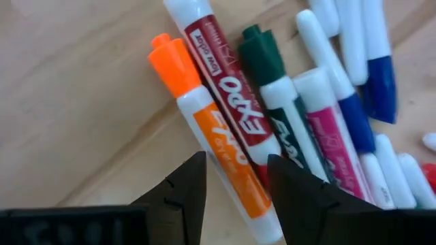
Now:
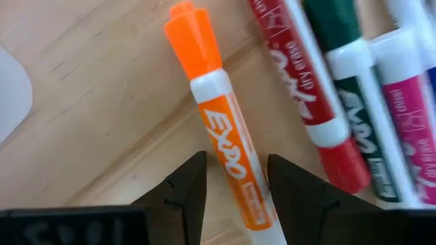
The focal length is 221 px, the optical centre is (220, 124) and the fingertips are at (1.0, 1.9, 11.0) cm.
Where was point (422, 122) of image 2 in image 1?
[338, 143]
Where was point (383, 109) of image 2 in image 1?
[307, 133]
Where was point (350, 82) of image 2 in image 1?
[278, 112]
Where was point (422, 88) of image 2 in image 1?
[336, 116]
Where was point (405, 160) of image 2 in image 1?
[328, 174]
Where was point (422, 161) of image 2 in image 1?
[341, 175]
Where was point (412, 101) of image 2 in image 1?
[329, 126]
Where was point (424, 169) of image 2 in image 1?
[344, 181]
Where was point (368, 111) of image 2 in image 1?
[294, 136]
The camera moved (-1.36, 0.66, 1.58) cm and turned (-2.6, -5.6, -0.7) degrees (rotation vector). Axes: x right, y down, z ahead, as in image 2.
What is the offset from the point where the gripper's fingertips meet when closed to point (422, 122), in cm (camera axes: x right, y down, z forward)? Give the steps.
Match in image 1: (338, 143)
Lens distortion: small
Corrected for the turn = (338, 143) rotated by (2.6, 5.6, 0.7) degrees = (367, 135)
Disparity in x = 367 − 422 = -55 px
Pixels from centre = 367 − 220 = 147 px
Depth = (focal length × move right − pixels from centre × move ahead) ÷ disparity = (221 × (-1.36) − 147 × 1.58) ÷ (-55) = (-300.56 − 232.26) ÷ (-55) = -532.82 ÷ (-55) = 9.7 cm
Right of the camera = (x − centre x) × depth ÷ focal length = (422 − 220) × 9.7 ÷ 221 = 8.9 cm
Down from the camera = (y − centre y) × depth ÷ focal length = (122 − 124) × 9.7 ÷ 221 = -0.1 cm
Offset = (right, down, depth) − fingertips = (8.9, -0.1, 9.7) − (1.0, 1.9, 11.0) = (7.9, -2.0, -1.3) cm
Would the fingertips close on that exact spot? no
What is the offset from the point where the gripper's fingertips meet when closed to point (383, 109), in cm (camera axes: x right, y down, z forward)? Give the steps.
Match in image 1: (307, 133)
Lens distortion: small
Corrected for the turn = (307, 133) rotated by (2.6, 5.6, 0.7) degrees = (333, 124)
Disparity in x = 333 − 383 = -50 px
Pixels from centre = 333 − 220 = 113 px
Depth = (focal length × move right − pixels from centre × move ahead) ÷ disparity = (221 × (-1.36) − 113 × 1.58) ÷ (-50) = (-300.56 − 178.54) ÷ (-50) = -479.1 ÷ (-50) = 9.6 cm
Right of the camera = (x − centre x) × depth ÷ focal length = (383 − 220) × 9.6 ÷ 221 = 7.1 cm
Down from the camera = (y − centre y) × depth ÷ focal length = (109 − 124) × 9.6 ÷ 221 = -0.7 cm
Offset = (right, down, depth) − fingertips = (7.1, -0.7, 9.6) − (1.0, 1.9, 11.0) = (6.1, -2.6, -1.4) cm
Would the fingertips close on that exact spot? no
